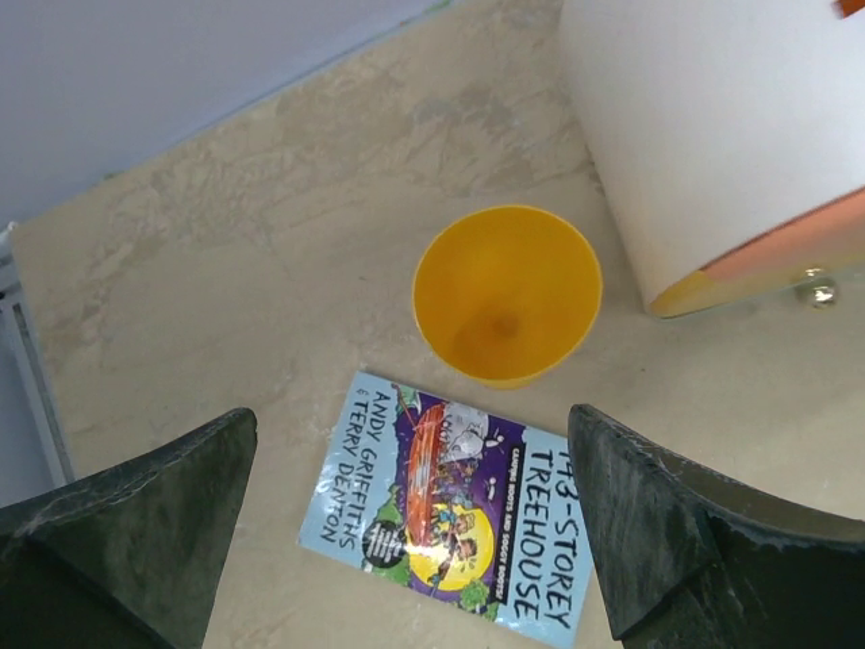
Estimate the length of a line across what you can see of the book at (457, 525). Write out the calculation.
Physical span ≈ 13.0 cm
Edges: (433, 598), (494, 415)
Apparent span = √((494 − 433)² + (598 − 415)²) = 193 px
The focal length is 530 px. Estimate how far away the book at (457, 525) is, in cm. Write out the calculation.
Depth = focal length × physical span ÷ apparent span = 530 × 13.0 ÷ 193 = 35.7 cm
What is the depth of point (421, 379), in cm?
40.2
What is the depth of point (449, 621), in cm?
37.3
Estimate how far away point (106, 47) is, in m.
0.368
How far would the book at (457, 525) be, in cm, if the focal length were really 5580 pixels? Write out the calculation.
Depth = focal length × physical span ÷ apparent span = 5580 × 13.0 ÷ 193 = 375.9 cm
